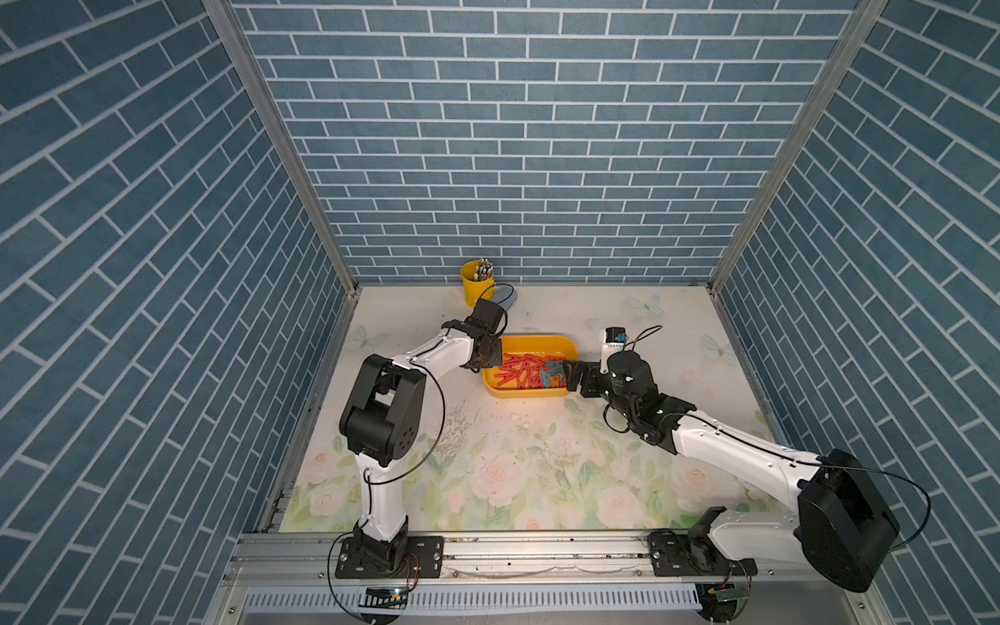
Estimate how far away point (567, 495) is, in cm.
83.0
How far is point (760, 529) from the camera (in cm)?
55.0
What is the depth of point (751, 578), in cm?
71.5
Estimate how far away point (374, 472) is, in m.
0.555
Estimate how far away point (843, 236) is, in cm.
78.6
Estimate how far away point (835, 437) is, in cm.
80.7
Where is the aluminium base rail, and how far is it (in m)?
(601, 577), 0.738 m
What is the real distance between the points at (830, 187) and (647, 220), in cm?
40.4
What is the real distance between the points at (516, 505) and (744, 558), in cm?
42.1
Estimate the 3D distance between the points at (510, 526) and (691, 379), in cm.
59.1
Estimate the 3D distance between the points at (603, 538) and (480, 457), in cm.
30.8
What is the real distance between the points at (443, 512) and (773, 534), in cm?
59.4
